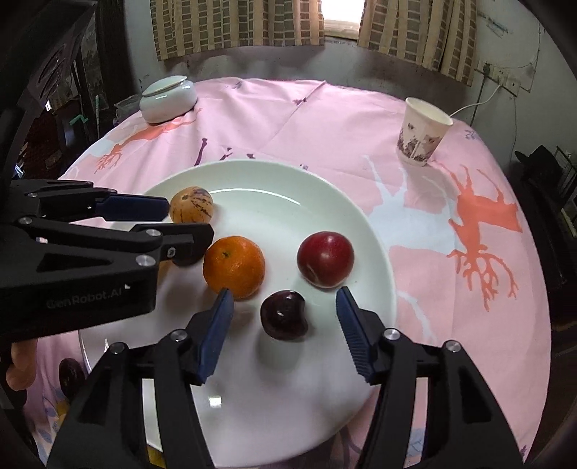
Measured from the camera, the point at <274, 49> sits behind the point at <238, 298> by 60 cm.
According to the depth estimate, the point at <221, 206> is 21 cm from the camera.
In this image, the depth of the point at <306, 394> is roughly 12 cm.
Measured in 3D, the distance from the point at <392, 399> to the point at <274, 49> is 115 cm.
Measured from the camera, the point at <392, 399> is 4 cm away.
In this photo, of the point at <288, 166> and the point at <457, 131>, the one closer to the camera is the point at <288, 166>.
